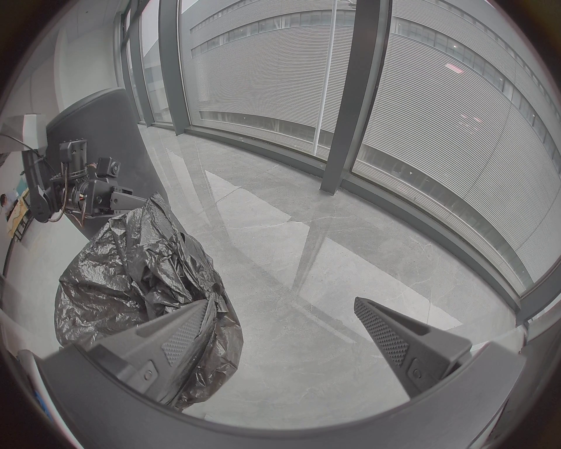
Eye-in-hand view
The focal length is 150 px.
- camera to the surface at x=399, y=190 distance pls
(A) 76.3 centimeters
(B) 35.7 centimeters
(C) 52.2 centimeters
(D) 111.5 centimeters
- C
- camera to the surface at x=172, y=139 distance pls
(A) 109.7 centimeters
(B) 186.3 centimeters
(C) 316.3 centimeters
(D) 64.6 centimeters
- A
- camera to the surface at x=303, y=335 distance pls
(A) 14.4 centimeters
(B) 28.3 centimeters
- B
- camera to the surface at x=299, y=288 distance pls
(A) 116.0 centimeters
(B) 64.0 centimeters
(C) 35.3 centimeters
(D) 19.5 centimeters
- C
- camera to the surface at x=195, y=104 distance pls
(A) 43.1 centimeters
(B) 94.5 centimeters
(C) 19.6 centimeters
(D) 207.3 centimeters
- B
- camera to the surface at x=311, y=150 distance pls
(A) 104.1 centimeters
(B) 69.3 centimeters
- B
